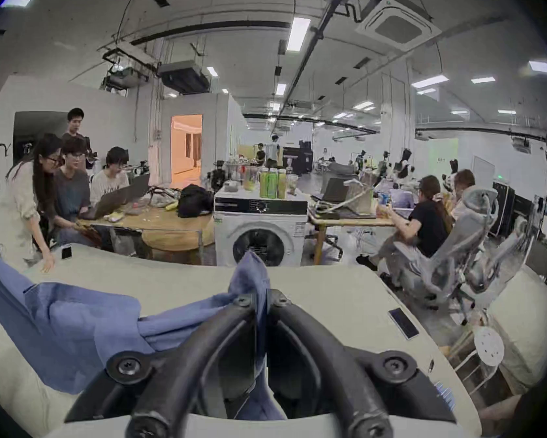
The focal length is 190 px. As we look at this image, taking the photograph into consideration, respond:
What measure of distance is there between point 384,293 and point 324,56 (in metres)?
7.625

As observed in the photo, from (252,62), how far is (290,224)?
7507 mm

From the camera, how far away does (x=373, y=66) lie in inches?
187.17

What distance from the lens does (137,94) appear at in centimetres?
379.1

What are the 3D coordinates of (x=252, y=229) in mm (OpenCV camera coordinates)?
(-132, 68, 1161)

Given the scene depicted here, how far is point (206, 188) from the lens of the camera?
239.8cm

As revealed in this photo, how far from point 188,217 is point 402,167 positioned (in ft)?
12.843

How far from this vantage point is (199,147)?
549.1 centimetres

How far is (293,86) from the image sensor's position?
549.8 cm

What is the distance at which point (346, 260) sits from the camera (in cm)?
207.2

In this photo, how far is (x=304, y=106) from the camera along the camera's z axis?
272.74 inches

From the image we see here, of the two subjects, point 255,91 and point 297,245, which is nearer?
point 297,245

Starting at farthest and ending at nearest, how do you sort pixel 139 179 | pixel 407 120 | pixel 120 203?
pixel 407 120 > pixel 139 179 > pixel 120 203

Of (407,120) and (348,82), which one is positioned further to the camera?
(348,82)

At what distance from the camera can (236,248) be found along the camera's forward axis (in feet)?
3.954

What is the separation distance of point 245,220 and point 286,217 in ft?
0.815

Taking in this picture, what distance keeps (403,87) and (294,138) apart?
4.890m

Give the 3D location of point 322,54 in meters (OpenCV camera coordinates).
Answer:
(1.911, -5.804, 4.754)

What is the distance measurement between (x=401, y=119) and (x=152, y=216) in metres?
6.895

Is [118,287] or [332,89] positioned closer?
[118,287]

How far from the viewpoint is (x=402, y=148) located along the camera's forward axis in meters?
4.823

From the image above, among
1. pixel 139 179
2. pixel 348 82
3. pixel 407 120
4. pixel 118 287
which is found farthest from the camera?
pixel 348 82

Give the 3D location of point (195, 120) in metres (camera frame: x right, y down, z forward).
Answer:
(-2.521, -3.246, 5.155)
